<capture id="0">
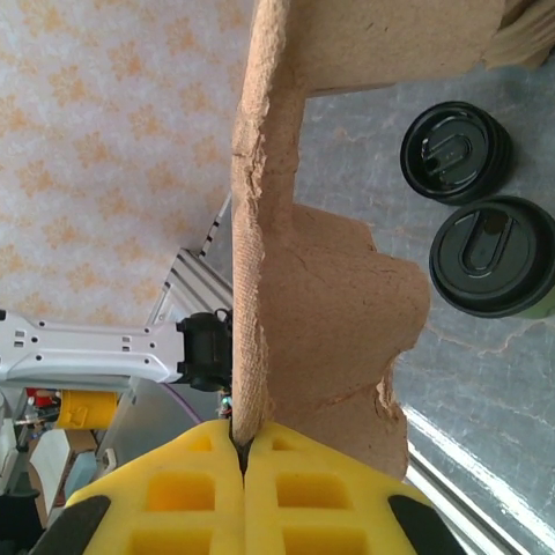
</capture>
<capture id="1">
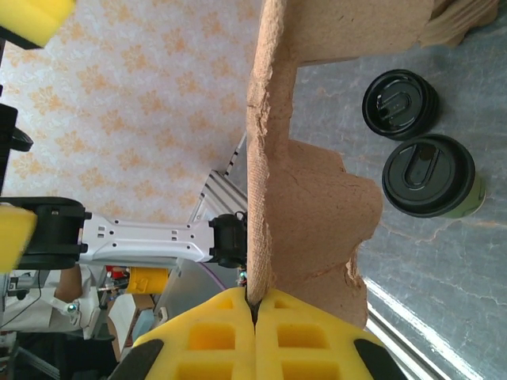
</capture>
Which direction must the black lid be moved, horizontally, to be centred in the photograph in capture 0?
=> left
